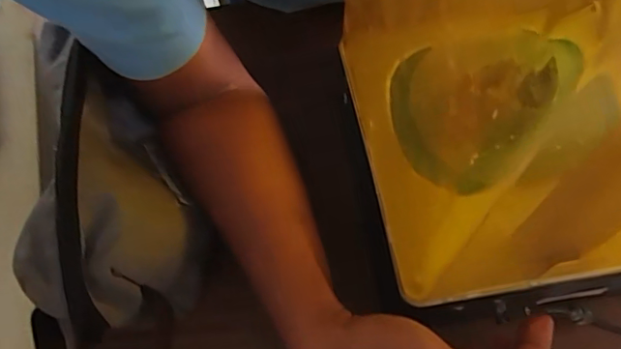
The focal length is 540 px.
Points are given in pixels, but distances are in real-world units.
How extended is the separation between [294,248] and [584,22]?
252 mm

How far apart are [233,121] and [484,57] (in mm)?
193

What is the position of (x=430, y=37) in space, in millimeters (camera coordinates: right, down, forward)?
(90, -101, 413)

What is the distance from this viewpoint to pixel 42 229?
1.098 ft

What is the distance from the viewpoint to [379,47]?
41.6cm

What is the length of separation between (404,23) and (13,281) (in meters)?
0.370

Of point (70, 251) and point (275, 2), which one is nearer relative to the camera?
point (70, 251)

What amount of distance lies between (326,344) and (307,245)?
0.081 metres

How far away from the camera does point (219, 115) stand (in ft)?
1.386

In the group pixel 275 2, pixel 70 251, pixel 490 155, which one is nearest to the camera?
pixel 70 251

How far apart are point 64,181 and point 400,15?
0.261 meters

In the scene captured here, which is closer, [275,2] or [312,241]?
[312,241]

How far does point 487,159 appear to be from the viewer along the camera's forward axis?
15.29 inches

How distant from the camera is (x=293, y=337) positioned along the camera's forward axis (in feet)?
1.111

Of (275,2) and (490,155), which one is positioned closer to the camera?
(490,155)

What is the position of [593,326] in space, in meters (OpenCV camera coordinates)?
(0.230, 0.124, 0.437)

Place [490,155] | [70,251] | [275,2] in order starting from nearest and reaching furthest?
[70,251], [490,155], [275,2]

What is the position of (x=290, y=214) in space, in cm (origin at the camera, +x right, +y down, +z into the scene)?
(-1.4, 3.0, 39.7)

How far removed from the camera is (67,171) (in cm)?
33.6

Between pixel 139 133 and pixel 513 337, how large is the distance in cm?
33.8

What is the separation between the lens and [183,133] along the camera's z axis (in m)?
0.422

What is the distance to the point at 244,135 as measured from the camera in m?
0.420

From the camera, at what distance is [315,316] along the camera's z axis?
1.116ft
